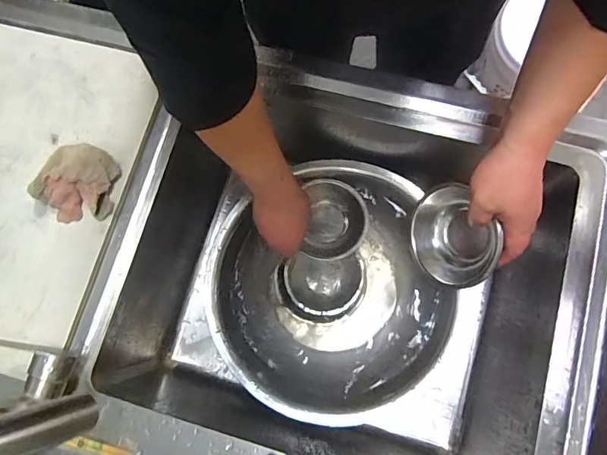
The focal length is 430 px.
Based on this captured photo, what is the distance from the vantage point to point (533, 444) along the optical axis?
0.469 metres

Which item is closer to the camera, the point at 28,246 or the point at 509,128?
the point at 509,128

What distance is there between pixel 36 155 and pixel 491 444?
70.7cm

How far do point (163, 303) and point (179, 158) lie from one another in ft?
0.802

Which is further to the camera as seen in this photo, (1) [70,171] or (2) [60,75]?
(2) [60,75]

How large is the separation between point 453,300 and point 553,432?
0.220m

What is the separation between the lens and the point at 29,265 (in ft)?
1.728

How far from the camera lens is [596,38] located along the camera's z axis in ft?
1.254

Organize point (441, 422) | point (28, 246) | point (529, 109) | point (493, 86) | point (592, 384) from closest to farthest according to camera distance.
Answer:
point (529, 109)
point (592, 384)
point (28, 246)
point (441, 422)
point (493, 86)

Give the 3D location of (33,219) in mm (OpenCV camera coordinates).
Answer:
(-337, -10, 538)

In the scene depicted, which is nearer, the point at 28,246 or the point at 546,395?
the point at 546,395

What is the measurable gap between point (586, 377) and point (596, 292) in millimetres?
96

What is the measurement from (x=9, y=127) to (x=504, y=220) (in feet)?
2.045

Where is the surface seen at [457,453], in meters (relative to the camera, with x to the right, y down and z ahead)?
(0.236, 0.347, 0.663)

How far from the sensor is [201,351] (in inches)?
29.20

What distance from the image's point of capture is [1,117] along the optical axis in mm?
566

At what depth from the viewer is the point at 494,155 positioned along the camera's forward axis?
17.61 inches

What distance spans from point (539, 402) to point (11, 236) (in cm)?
65.3

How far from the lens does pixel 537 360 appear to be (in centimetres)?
50.4

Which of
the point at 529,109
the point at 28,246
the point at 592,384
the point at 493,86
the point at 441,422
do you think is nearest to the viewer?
the point at 529,109

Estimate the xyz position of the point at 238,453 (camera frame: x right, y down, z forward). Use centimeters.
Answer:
(-7.1, 24.9, 47.4)

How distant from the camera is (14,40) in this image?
590 millimetres

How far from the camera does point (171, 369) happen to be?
730 mm
